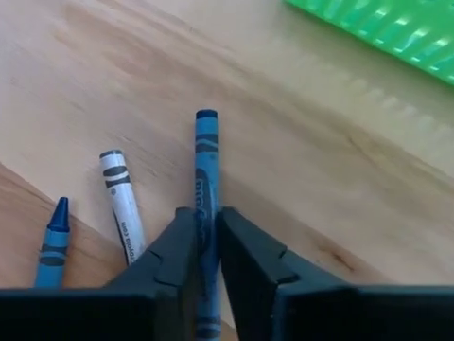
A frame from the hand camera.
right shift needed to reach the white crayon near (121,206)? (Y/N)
N
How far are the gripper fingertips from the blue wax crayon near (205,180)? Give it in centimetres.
2.0 cm
